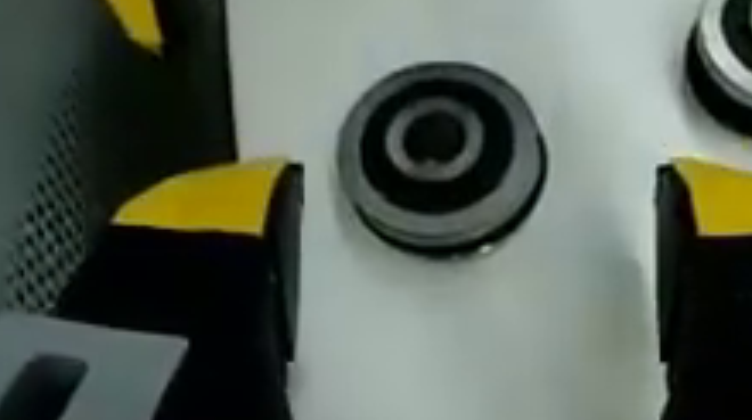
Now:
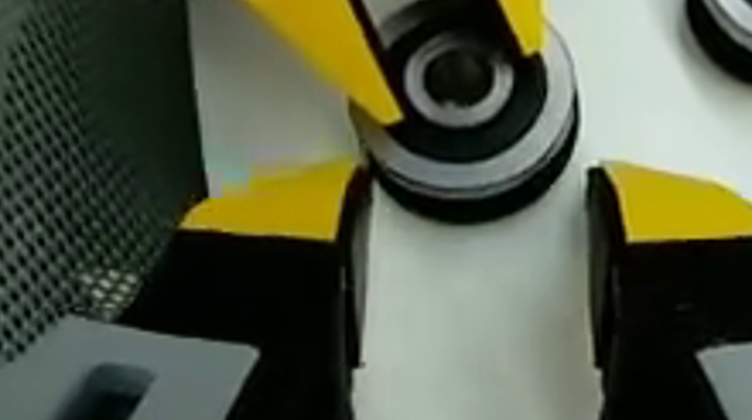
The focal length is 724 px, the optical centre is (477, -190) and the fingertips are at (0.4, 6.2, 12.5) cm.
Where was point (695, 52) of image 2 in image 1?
[693, 105]
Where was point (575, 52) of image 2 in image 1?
[579, 102]
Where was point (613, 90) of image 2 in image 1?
[615, 138]
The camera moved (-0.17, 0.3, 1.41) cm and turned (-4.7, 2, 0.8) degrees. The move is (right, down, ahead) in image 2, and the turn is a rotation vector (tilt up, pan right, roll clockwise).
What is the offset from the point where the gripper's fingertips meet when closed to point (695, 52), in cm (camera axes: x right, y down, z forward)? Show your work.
Same point in image 1: (693, 105)
Lens distortion: too large to triangulate
Estimated depth ≈ 14.3 cm
Right of the camera ≈ 4.6 cm
Down from the camera ≈ 5.2 cm
Offset = (right, down, depth) − fingertips = (4.6, 5.2, 14.3) − (0.4, 6.2, 12.5) = (4.2, -1.0, 1.8) cm
If I closed now, would that point be between the fingertips? no
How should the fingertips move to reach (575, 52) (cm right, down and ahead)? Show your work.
Same point in image 1: (579, 102)
Lens distortion: too large to triangulate
Estimated depth ≈ 14.6 cm
Right of the camera ≈ 2.1 cm
Down from the camera ≈ 5.1 cm
Offset = (right, down, depth) − fingertips = (2.1, 5.1, 14.6) − (0.4, 6.2, 12.5) = (1.7, -1.1, 2.1) cm
If I closed now, would that point be between the fingertips? no
